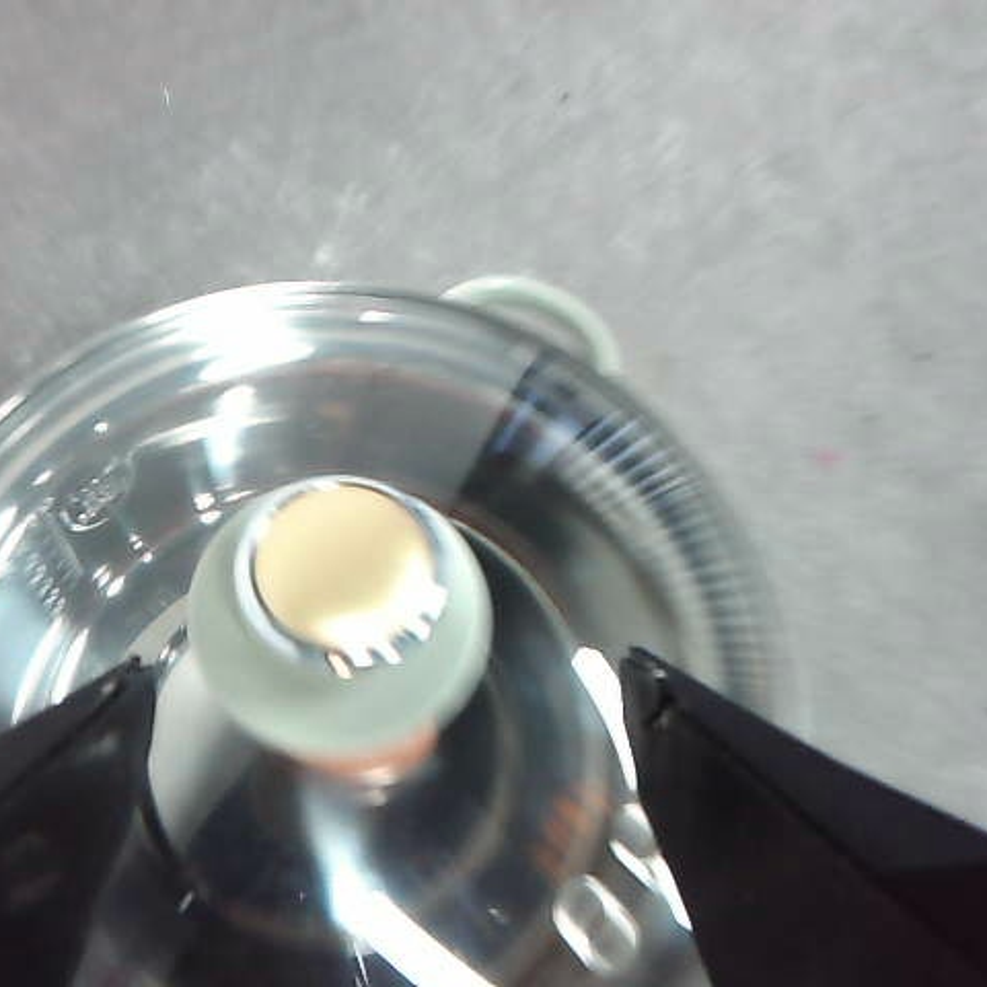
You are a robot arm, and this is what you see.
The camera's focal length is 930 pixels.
The lateral shift required before the jaws line up with the knob at (342, 613) is 0.9 centimeters left.
